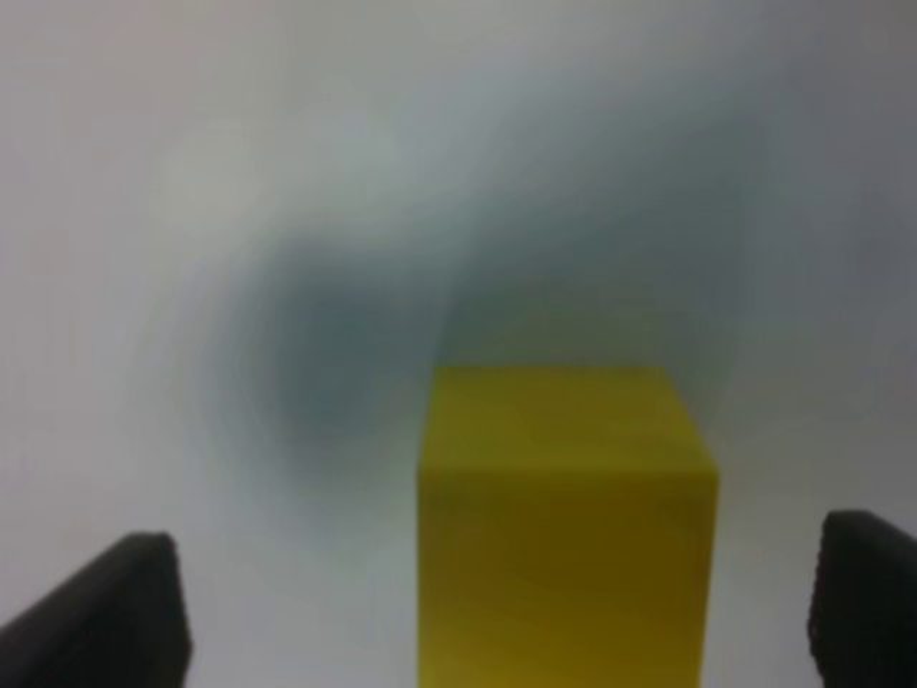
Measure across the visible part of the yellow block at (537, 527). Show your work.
Actual size ~ 3.9 cm
Endpoints: (419, 527), (714, 527)
Apparent size = 714 - 419 = 295 px
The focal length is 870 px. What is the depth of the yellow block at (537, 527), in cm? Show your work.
Depth = focal length * actual size / apparent size = 870 * 3.9 / 295 = 11.5 cm
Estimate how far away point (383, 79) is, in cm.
13.5
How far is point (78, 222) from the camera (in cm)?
14.2
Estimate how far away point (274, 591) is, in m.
0.161
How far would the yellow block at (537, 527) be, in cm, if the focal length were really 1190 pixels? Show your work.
Depth = focal length * actual size / apparent size = 1190 * 3.9 / 295 = 15.7 cm
